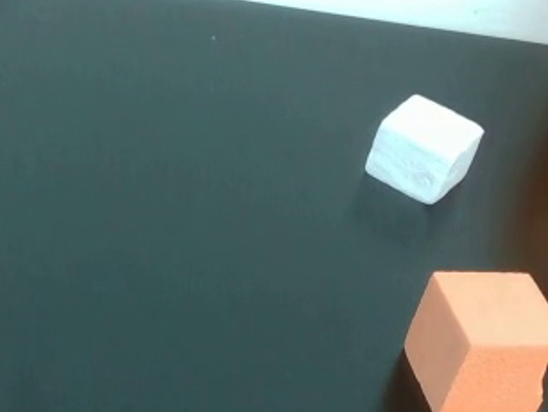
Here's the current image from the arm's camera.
Input: Is the gap between the camera and the orange cube @ (482, 346) smaller than 90 cm? (yes/no)
Output: Yes.
Input: For this image, determine the depth of the white cube @ (425, 147). (in centimeters) Just the number.
Output: 47.0
Input: What's the z-distance of the surface at (183, 326) from the camera (centimeters)? Just the number.
Output: 38.3
Input: Of the surface at (20, 6) and the surface at (235, 305), which has the smaller depth?
Output: surface at (235, 305)
Input: depth of the surface at (330, 145)
(in centimeters) Just the number.
Output: 50.5
